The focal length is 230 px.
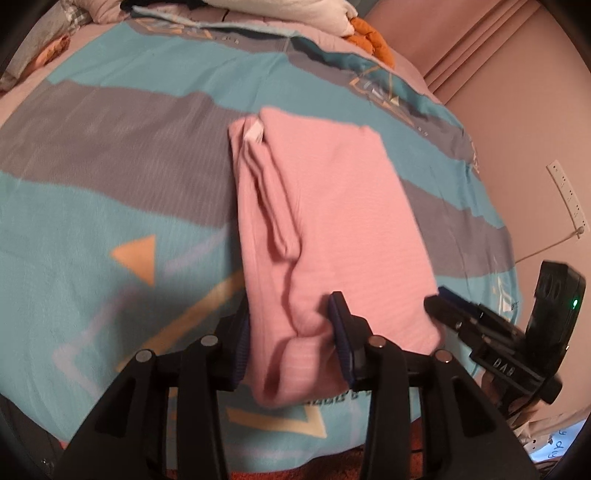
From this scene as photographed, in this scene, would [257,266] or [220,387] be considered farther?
[257,266]

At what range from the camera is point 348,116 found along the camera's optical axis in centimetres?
34.5

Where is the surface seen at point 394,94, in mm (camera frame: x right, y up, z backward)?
(297, 445, -533)

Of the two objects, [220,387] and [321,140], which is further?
[321,140]

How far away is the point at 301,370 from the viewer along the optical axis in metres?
0.091

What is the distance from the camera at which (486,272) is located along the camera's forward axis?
0.335 meters

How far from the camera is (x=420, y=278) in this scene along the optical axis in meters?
0.176

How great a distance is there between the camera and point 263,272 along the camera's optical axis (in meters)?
0.123

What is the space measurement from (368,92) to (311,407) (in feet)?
2.101

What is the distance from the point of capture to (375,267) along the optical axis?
0.157m

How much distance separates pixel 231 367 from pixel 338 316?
5.2 centimetres

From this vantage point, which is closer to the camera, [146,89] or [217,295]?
[217,295]

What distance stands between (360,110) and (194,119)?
329 millimetres

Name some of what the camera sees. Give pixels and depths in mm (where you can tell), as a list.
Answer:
- pink striped garment (325, 221): 151 mm
- white label (254, 132): 159 mm
- power strip (569, 195)

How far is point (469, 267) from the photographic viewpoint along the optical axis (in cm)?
30.9

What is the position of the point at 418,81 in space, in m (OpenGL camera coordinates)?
(0.655, 0.859, -0.853)

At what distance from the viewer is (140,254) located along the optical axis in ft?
0.400

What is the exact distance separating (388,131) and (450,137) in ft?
1.385
